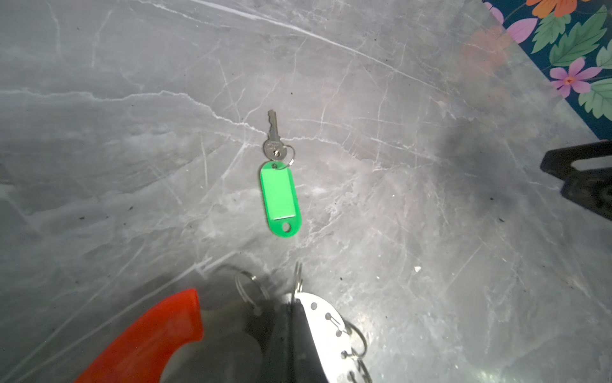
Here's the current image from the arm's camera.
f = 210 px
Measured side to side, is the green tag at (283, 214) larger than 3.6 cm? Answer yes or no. No
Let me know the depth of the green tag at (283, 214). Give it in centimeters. 13.7 cm
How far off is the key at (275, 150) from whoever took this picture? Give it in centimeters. 15.0 cm
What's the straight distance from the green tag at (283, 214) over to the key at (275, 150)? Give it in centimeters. 4.3 cm
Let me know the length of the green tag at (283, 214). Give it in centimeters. 4.8 cm
